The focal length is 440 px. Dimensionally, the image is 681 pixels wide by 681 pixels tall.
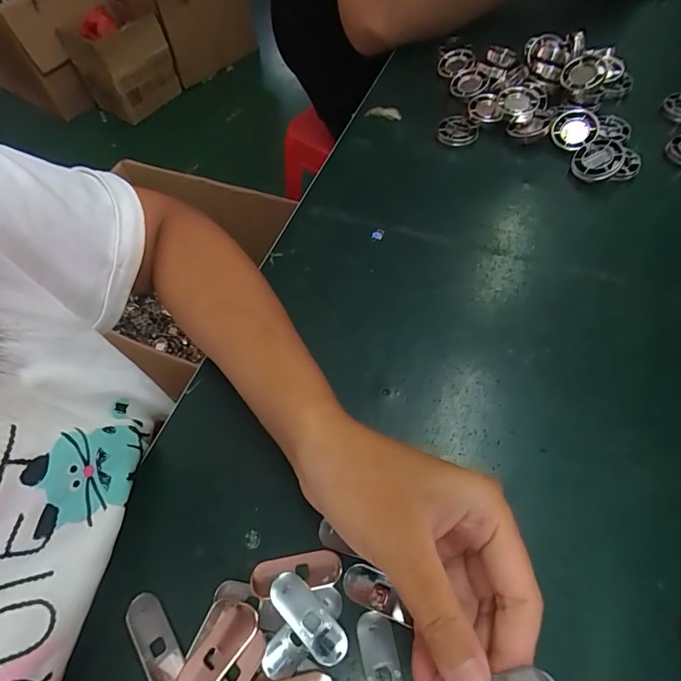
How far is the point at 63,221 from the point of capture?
250 mm

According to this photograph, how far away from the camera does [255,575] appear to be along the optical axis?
245 millimetres

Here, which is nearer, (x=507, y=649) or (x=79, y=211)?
(x=507, y=649)

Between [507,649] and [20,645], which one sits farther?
[20,645]

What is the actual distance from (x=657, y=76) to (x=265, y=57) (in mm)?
1695

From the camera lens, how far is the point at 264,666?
0.22 meters

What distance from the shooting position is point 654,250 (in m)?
0.34

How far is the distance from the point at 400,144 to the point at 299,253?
0.576ft

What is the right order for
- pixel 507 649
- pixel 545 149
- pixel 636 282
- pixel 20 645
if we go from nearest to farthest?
1. pixel 507 649
2. pixel 20 645
3. pixel 636 282
4. pixel 545 149

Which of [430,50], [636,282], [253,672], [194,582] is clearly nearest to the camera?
[253,672]

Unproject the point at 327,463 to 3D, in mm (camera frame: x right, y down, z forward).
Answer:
(-6, 55, 194)

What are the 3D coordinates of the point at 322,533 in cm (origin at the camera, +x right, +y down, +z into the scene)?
(-1.0, 11.2, 25.4)

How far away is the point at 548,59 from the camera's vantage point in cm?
45.0

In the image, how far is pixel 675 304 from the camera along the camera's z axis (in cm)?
31.8

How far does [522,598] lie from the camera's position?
169 mm

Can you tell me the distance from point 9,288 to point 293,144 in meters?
0.84

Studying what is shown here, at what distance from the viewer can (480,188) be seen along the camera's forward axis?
0.41 m

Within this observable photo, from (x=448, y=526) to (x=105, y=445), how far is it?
7.41 inches

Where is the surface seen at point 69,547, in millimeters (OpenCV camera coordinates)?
(-137, 105, 220)

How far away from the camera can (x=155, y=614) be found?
0.784 ft

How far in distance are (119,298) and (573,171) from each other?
15.48 inches

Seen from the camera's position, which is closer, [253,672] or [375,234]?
[253,672]

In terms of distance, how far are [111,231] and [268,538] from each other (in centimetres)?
21.4
